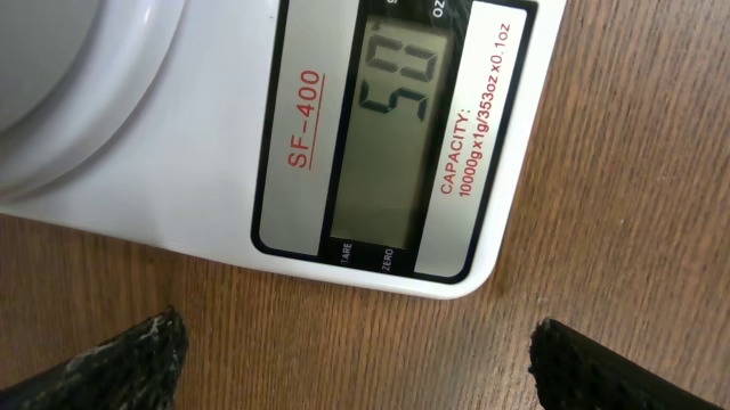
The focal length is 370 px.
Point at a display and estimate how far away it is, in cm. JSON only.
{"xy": [406, 47], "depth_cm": 8.3}
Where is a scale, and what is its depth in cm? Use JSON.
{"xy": [343, 186], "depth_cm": 9.0}
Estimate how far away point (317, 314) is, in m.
0.12
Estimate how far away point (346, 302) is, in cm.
11.7
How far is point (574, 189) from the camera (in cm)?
10.2
